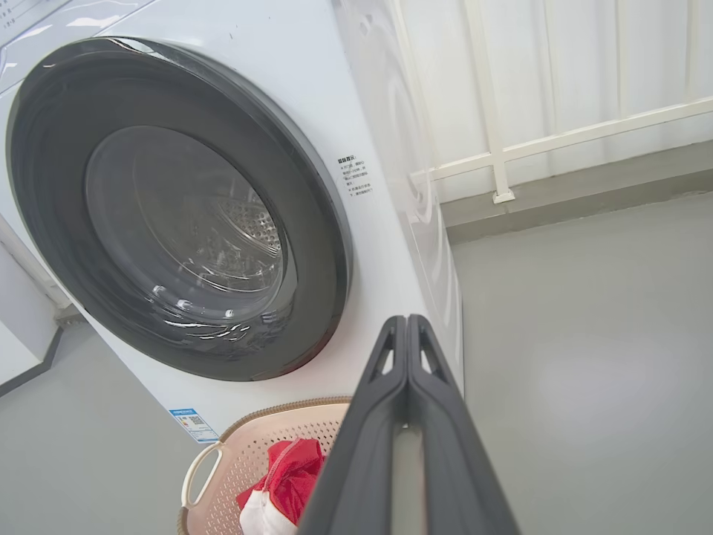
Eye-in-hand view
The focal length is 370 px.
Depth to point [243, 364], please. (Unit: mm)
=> 599
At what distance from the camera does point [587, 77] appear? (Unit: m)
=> 1.093
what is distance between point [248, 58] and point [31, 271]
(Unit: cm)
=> 214.4
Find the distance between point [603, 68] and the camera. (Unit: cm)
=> 107.1
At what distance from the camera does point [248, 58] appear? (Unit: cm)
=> 40.0
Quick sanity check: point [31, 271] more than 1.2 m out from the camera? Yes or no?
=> yes
